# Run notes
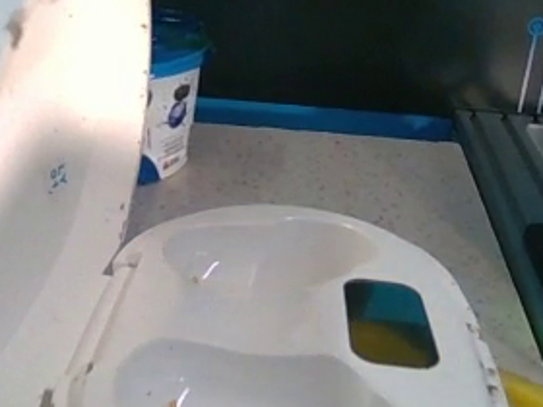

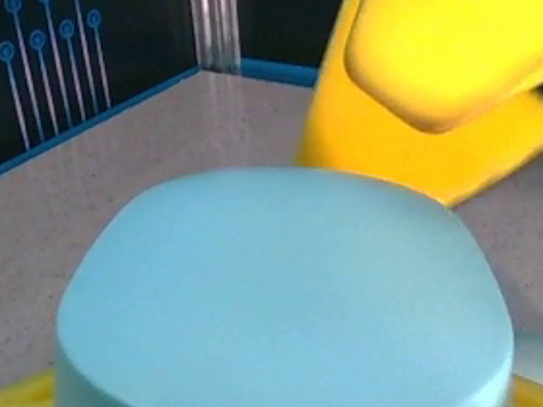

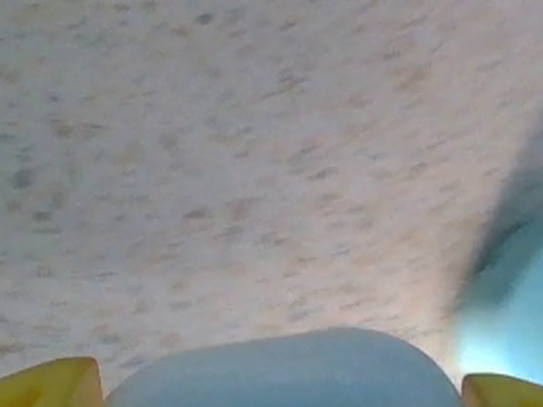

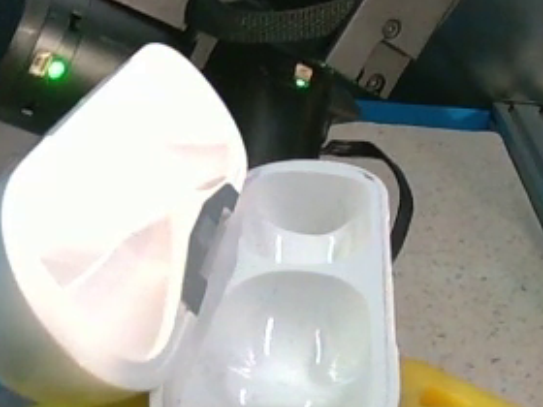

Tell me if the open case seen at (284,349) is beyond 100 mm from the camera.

nope

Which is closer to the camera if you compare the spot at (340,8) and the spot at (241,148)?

The closer one is the spot at (241,148).

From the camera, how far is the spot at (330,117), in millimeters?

Maybe 279 mm.

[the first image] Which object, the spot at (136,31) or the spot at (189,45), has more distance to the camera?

The spot at (189,45) is more distant.

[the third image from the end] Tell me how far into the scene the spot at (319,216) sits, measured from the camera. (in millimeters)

Around 75 mm.

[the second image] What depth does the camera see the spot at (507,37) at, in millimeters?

Its depth is about 78 mm.

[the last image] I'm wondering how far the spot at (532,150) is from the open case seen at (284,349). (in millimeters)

~603 mm

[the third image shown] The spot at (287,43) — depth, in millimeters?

I'd estimate 208 mm.

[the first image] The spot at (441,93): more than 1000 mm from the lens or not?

nope

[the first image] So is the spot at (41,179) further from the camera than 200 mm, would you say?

nope

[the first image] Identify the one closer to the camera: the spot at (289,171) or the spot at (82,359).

The spot at (82,359) is closer to the camera.

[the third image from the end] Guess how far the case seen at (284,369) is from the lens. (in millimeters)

The camera is 55 mm from the case seen at (284,369).

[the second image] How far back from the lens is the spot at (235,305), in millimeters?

61 mm or so.

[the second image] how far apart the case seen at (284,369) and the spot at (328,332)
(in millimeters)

I get 6 mm.

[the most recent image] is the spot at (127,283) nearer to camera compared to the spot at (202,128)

yep

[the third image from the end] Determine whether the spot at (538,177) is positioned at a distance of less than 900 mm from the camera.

yep

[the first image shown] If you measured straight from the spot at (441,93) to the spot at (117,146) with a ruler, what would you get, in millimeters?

It comes to 647 mm.

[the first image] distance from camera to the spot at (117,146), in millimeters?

About 93 mm.

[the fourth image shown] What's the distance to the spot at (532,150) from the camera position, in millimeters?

Estimated at 633 mm.

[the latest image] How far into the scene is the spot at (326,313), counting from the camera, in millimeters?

I'd estimate 78 mm.

